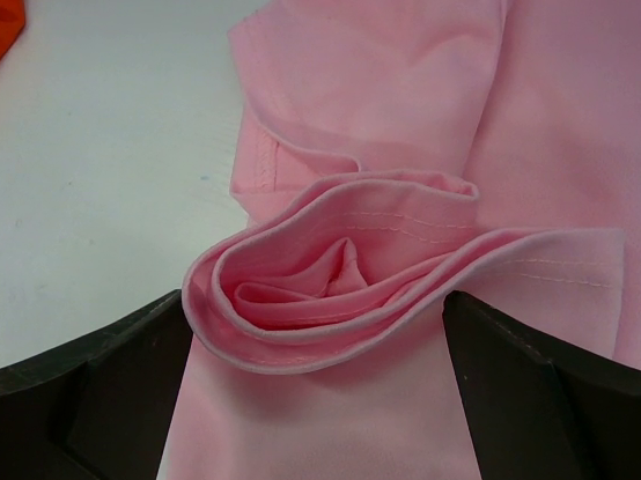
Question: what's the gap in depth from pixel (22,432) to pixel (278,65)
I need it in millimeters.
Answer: 137

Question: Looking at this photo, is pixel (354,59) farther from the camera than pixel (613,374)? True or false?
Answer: true

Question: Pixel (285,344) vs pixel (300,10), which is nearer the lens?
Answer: pixel (285,344)

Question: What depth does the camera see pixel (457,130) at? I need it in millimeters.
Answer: 171

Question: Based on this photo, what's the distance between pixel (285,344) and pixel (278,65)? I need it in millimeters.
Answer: 126

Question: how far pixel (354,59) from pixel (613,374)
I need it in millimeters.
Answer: 159

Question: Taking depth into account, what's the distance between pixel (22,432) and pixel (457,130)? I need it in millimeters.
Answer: 158

